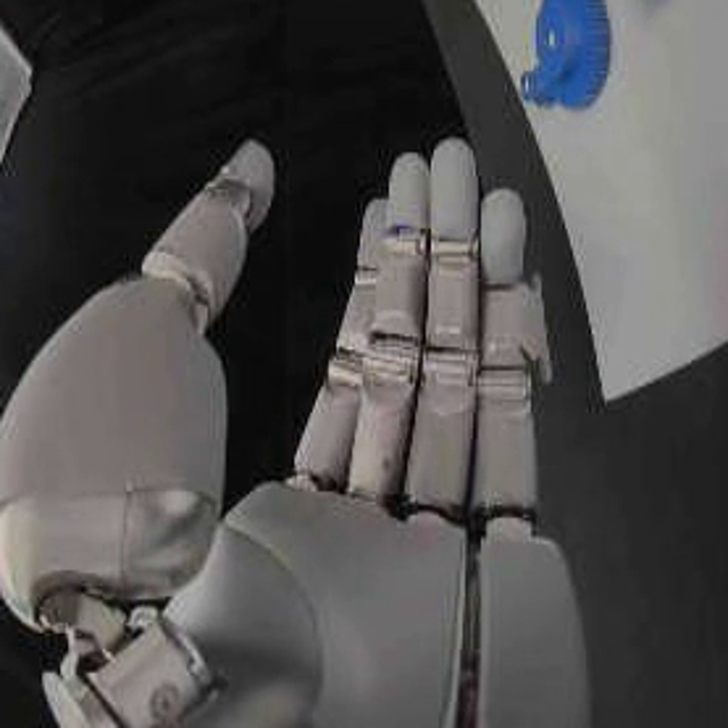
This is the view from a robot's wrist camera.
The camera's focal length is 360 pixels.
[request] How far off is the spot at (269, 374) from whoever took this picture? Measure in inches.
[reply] Around 26.0 inches
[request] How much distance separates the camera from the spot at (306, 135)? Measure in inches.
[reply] Around 29.7 inches
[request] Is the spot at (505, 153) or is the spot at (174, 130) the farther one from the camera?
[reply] The spot at (174, 130)
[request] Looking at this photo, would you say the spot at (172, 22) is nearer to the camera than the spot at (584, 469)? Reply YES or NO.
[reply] NO
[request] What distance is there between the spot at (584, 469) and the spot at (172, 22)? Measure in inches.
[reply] Around 55.6 inches
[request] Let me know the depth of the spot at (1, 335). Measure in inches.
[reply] Around 30.8 inches
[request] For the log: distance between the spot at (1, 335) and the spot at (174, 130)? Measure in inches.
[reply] Around 32.5 inches
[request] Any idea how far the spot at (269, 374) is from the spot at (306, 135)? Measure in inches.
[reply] Around 17.8 inches
